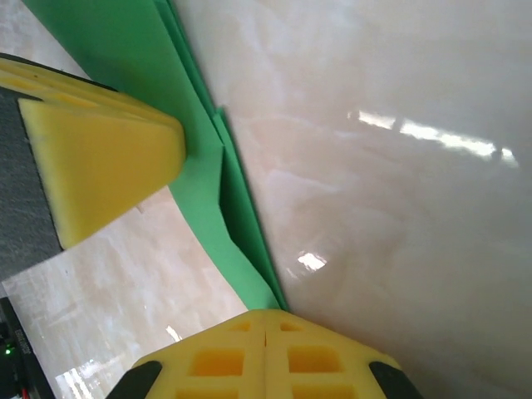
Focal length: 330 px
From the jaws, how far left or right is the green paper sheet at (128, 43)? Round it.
5 cm to the left
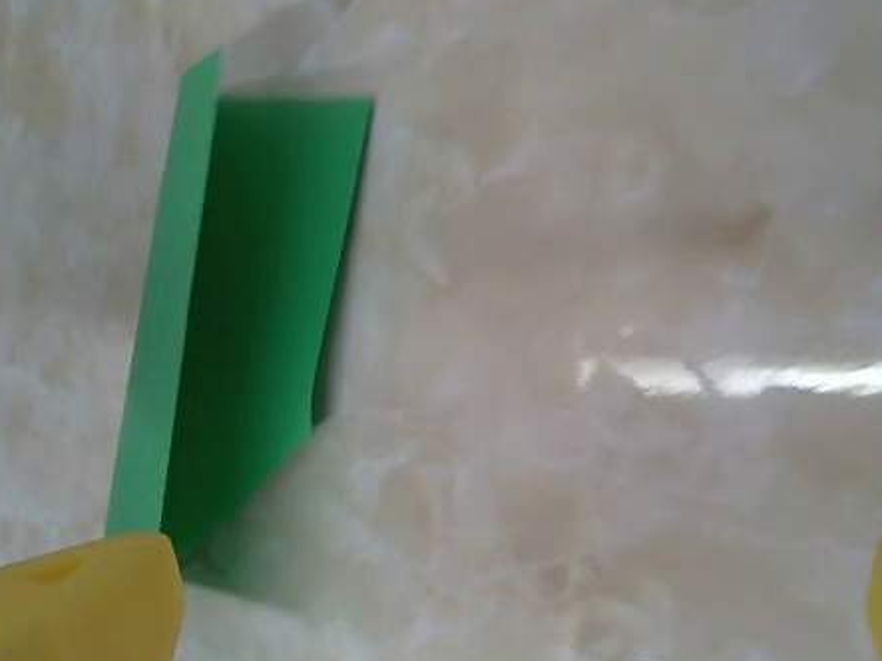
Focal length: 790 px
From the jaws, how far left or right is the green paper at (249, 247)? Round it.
9 cm to the left
